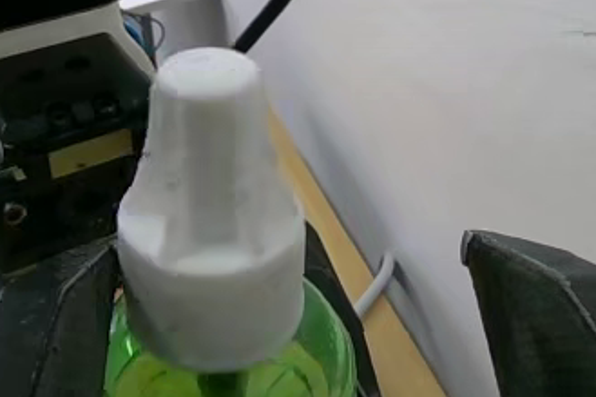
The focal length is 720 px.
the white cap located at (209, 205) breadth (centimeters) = 2.5
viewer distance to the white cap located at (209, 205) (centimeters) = 9.1
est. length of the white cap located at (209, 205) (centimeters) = 4.5
